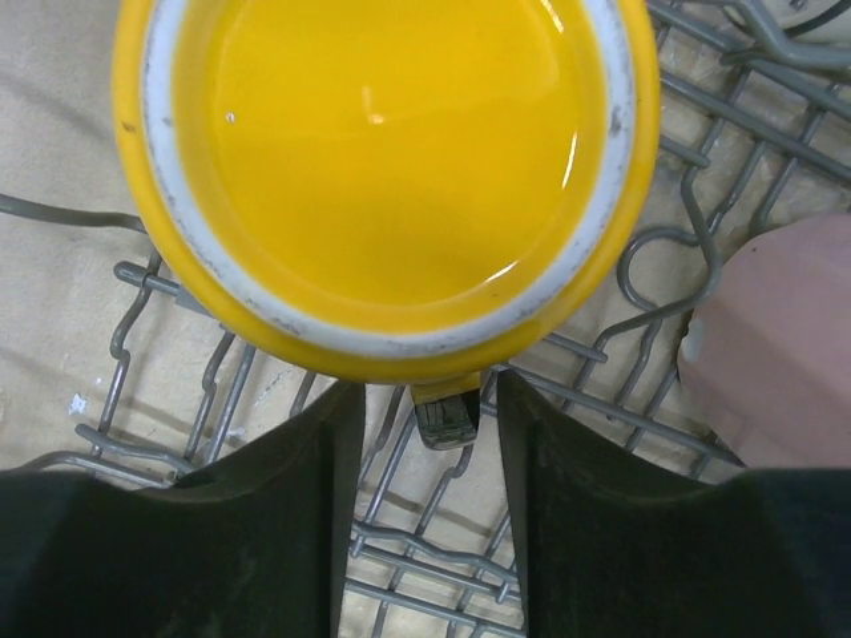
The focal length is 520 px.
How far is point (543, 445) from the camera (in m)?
0.09
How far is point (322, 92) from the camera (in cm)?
7.1
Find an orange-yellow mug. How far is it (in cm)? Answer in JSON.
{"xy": [387, 174], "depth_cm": 7.5}
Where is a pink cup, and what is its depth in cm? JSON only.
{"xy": [785, 360], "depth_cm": 13.0}
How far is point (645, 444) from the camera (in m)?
0.19
